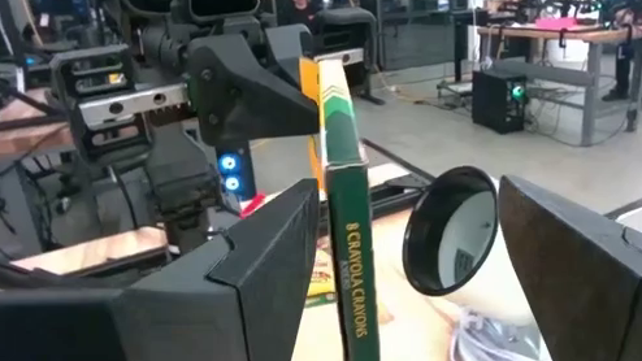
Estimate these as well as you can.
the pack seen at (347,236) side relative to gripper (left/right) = left
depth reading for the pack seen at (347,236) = 9 centimetres
